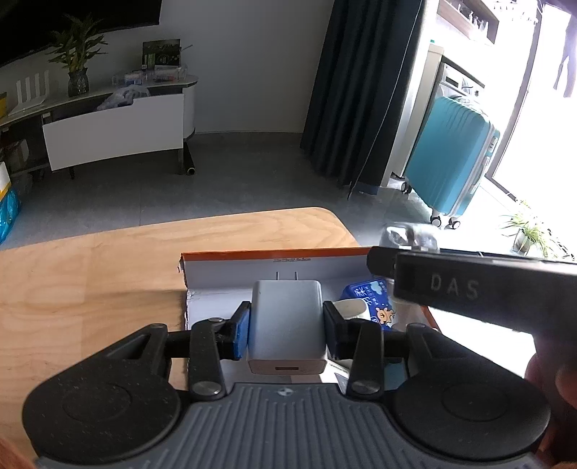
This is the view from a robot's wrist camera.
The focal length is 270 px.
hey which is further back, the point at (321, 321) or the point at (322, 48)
The point at (322, 48).
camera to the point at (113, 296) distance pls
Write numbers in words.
Twenty-two centimetres.
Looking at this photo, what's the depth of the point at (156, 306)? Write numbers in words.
Twenty-two centimetres.
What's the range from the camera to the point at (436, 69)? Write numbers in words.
One hundred four centimetres.
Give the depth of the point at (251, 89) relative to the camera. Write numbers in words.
One hundred twenty-three centimetres.
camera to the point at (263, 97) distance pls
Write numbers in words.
One hundred twenty-nine centimetres.
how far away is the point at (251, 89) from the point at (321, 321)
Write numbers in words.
One hundred forty-two centimetres.
